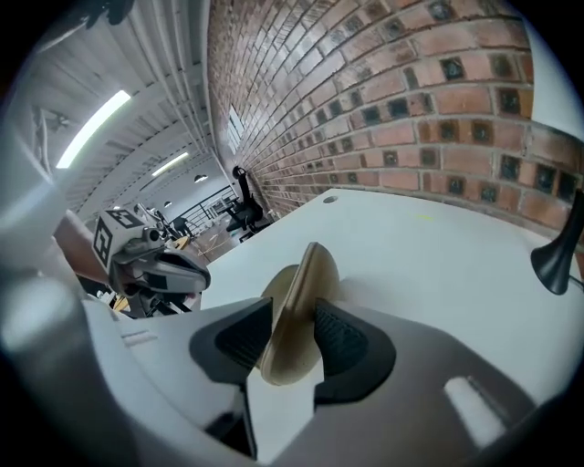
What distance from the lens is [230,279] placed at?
32.9 centimetres

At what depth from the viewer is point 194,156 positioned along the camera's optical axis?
3.42 metres

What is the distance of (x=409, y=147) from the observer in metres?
0.24

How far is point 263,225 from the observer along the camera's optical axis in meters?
2.30

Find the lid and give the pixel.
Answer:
(306, 274)

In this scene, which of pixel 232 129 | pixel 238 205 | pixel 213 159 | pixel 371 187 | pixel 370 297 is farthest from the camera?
pixel 213 159

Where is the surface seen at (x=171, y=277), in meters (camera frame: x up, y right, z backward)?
(-0.054, -0.144, -0.128)

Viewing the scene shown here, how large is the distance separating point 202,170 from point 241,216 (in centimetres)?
323.4

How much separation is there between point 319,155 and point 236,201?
77.86 inches

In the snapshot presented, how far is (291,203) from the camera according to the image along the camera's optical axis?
3.757ft

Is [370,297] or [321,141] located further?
[321,141]

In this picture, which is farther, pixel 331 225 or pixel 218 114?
pixel 218 114

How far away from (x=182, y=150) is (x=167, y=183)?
43.97 inches

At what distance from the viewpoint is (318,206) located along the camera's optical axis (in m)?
0.49

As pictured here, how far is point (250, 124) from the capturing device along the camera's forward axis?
90.2 centimetres

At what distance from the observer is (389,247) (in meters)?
0.23

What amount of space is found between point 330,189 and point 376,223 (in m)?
0.34

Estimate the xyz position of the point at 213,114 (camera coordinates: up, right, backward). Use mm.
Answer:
(2138, -1452, -1842)
